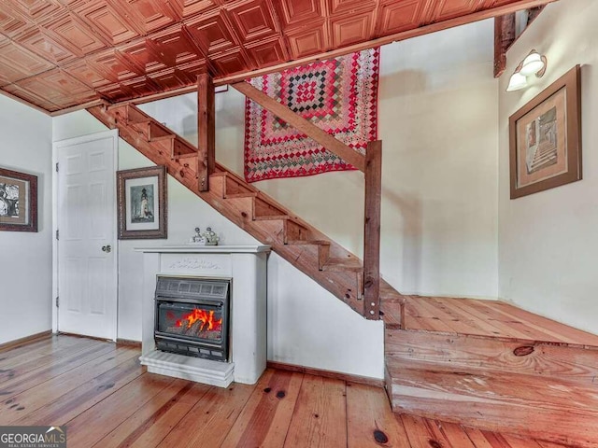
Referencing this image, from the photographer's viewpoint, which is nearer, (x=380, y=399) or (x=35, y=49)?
(x=380, y=399)

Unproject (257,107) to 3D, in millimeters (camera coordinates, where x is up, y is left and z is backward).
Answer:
(1381, 494, -2775)

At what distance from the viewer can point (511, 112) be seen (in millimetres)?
2012

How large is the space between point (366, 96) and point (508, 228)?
1816 millimetres

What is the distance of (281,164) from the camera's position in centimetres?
268

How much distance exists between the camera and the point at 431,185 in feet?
7.57

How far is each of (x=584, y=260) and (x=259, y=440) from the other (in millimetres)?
2145

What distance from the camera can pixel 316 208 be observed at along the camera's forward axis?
8.54 ft

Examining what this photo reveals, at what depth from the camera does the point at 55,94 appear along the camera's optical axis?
96.6 inches

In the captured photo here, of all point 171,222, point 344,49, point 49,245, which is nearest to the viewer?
point 344,49

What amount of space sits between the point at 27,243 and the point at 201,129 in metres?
2.32

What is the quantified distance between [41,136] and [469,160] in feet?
15.1

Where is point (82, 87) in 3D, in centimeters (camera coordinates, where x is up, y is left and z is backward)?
(138, 218, -235)

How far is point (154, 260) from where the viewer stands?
80.6 inches

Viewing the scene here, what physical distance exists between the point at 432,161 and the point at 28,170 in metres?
4.28

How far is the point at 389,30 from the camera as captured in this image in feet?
5.63

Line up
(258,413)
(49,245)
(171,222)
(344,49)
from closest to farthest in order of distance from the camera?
(258,413)
(344,49)
(171,222)
(49,245)

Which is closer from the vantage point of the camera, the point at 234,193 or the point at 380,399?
the point at 380,399

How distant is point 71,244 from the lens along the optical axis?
266 cm

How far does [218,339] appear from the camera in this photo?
71.2 inches

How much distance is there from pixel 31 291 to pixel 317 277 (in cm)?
313

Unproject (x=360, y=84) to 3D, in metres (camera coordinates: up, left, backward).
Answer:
(1.47, -0.64, -2.46)
